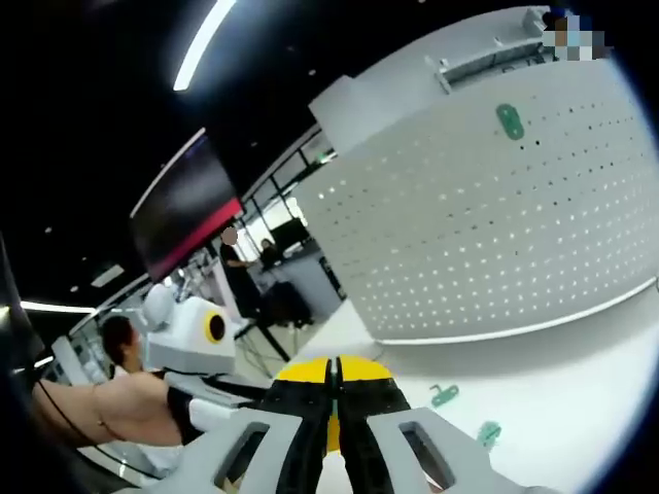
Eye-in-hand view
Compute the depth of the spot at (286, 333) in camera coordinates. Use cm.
261.0
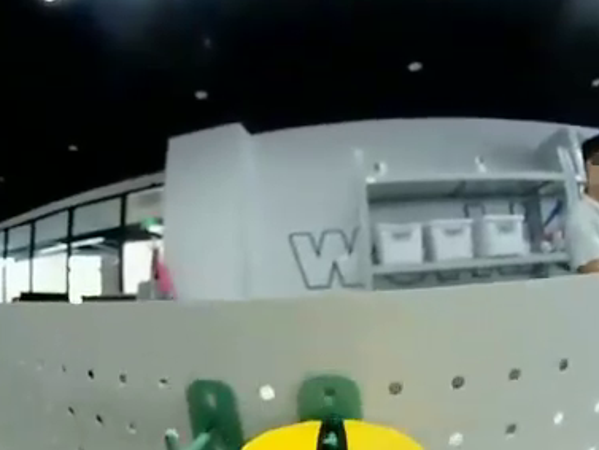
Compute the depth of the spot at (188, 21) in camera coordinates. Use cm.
182.6
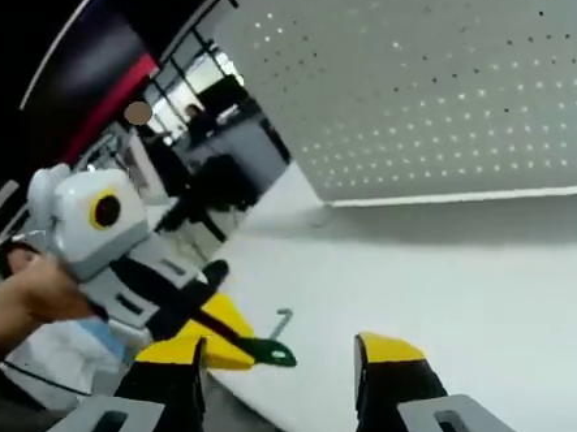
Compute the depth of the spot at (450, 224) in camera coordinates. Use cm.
32.8
